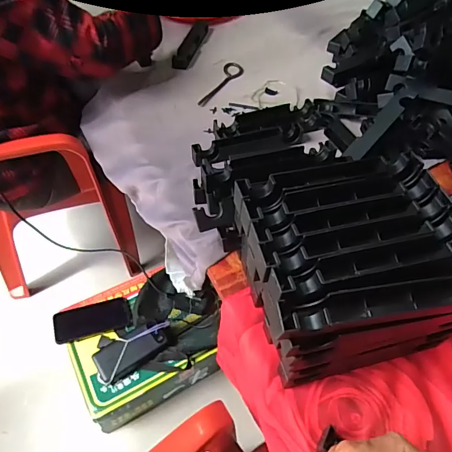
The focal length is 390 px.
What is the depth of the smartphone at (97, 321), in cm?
91.0
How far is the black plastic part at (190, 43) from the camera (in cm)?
88.1
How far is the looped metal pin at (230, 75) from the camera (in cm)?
80.5
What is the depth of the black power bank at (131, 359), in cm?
84.7
